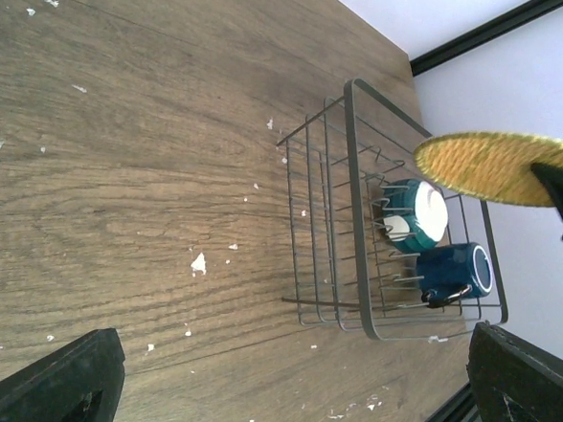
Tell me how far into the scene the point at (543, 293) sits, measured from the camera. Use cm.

69.8 centimeters

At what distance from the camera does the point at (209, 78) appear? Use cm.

38.8 centimeters

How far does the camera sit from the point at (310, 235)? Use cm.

44.9 centimeters

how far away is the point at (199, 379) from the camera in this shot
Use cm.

30.5 centimeters

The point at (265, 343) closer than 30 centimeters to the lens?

No

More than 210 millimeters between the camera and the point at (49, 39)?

Yes

